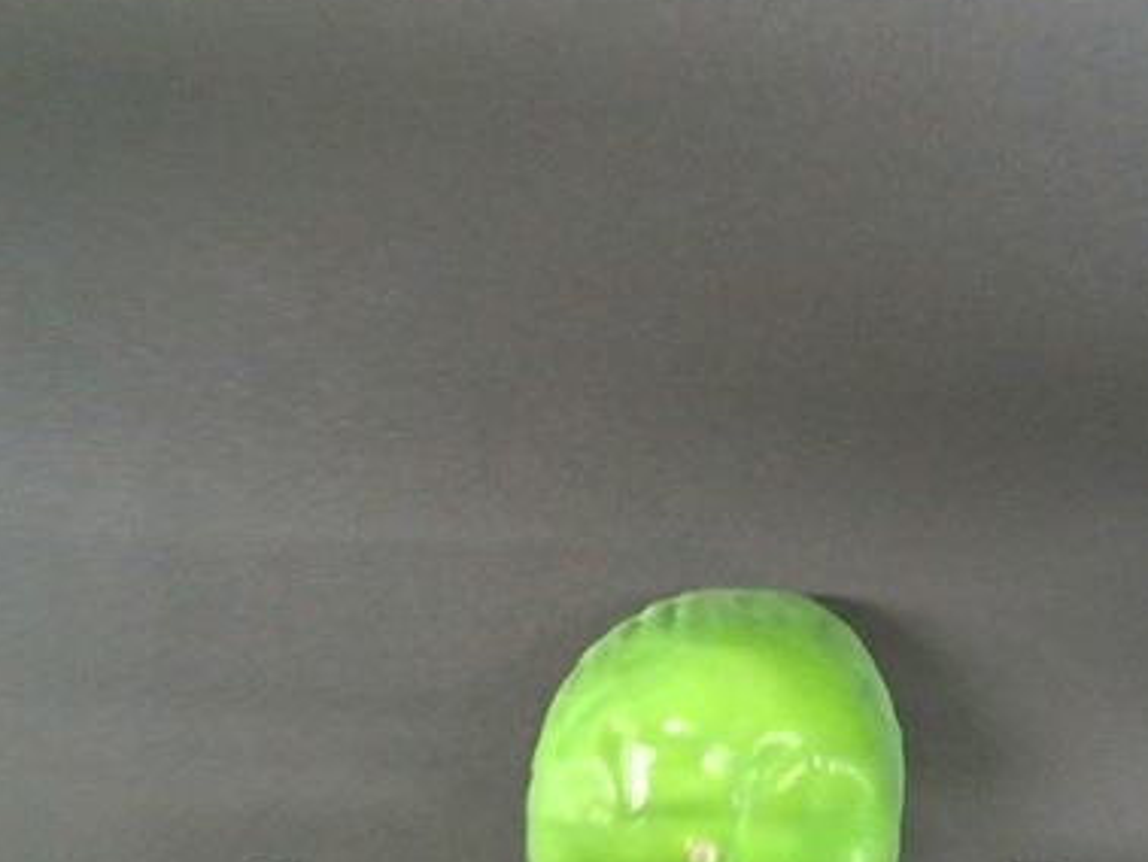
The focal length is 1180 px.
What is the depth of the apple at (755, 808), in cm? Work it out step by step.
True span ~ 6.1 cm
Edges: (526, 808), (903, 808)
Span in the image = 903 - 526 = 377 px
Distance = focal length * true span / span in the image = 1180 * 6.1 / 377 = 19.1 cm
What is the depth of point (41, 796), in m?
0.25
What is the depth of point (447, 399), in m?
0.24
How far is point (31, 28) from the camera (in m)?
0.25
